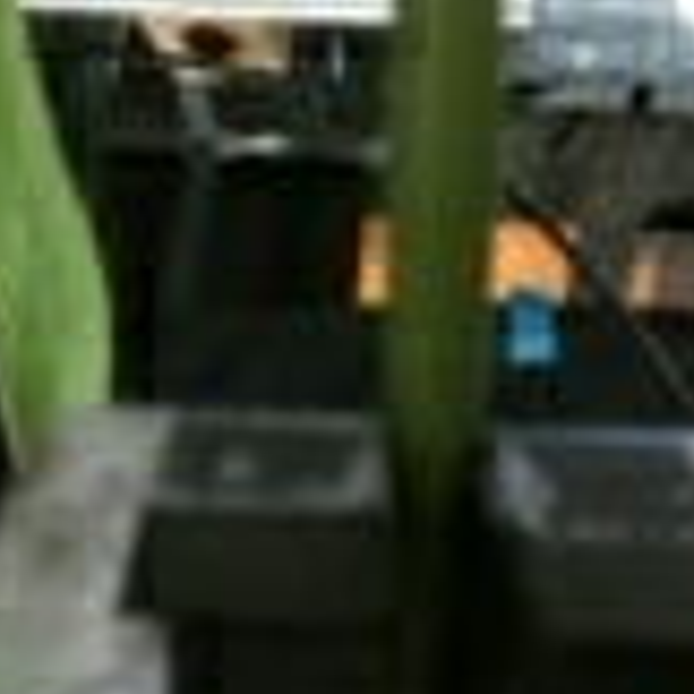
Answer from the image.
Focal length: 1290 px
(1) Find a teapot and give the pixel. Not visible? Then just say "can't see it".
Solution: can't see it
(2) How far does the point at column 569, row 201 lie from the point of view of this shot, in metres? Leave out the unit.
Solution: 2.20
(3) Find the stem and give the pixel. Not visible? Then just say "can't see it".
Solution: column 441, row 218
